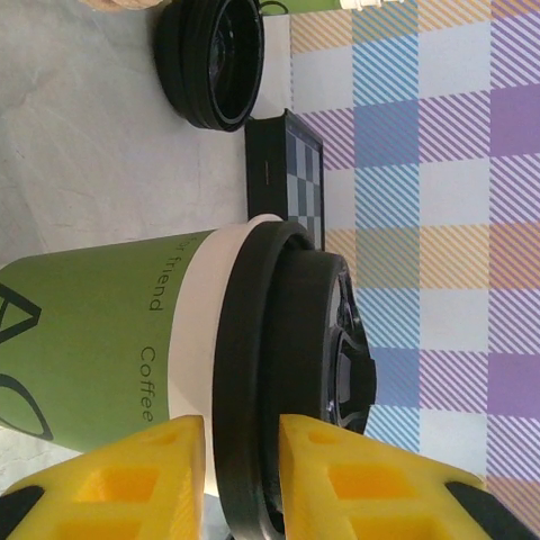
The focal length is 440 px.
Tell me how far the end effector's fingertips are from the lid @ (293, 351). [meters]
0.021 m
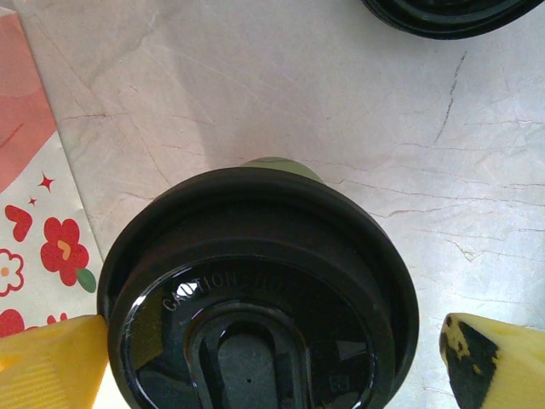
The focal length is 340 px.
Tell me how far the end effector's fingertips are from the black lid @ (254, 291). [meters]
0.024 m
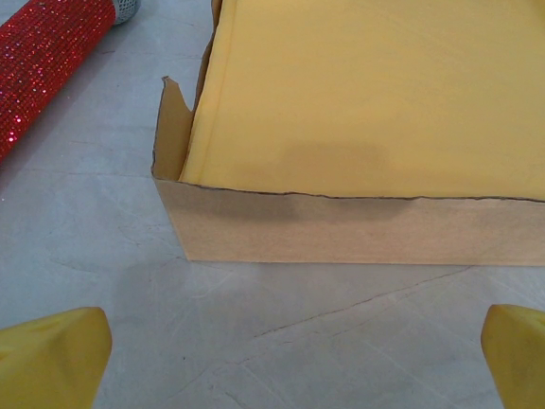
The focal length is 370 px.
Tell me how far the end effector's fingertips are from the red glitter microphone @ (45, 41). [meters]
0.203 m
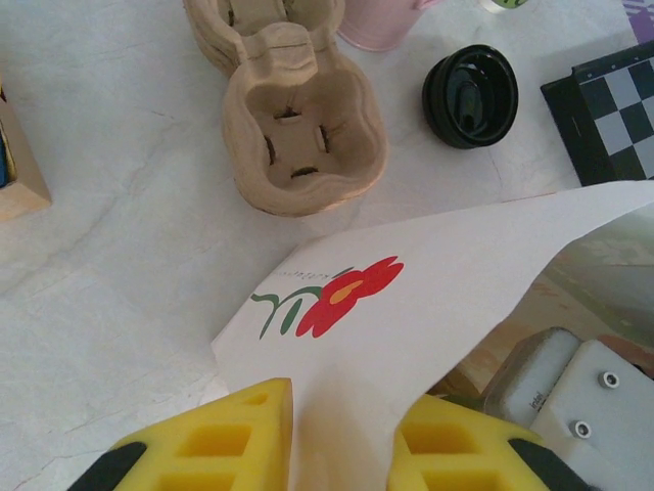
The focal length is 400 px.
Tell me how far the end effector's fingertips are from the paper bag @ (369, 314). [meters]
0.027 m
